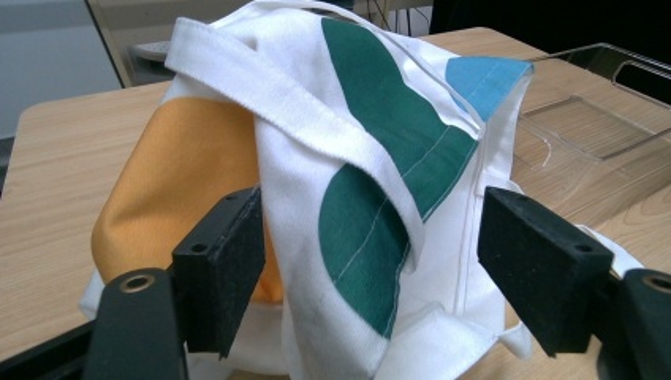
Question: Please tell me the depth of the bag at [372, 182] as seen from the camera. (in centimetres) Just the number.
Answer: 13.0

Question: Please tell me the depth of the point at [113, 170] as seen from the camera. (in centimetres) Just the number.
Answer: 34.3

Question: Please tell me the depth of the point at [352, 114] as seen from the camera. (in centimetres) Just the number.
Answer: 19.8

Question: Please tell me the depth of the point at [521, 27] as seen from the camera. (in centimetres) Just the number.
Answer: 144.3

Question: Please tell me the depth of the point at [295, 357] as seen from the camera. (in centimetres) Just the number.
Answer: 9.8

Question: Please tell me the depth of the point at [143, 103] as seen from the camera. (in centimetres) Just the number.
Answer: 43.9

